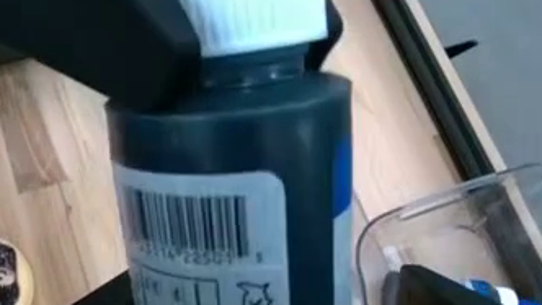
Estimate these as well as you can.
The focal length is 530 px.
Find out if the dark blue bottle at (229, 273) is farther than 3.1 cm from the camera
yes

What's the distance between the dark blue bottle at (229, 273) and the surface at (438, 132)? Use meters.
Best guess: 0.453 m.

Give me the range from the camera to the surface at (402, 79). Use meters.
Roughly 0.508 m from the viewpoint.

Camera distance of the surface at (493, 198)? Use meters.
It's roughly 0.463 m from the lens.

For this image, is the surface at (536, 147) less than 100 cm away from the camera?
no

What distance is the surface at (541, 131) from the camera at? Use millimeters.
Close to 1619 mm.

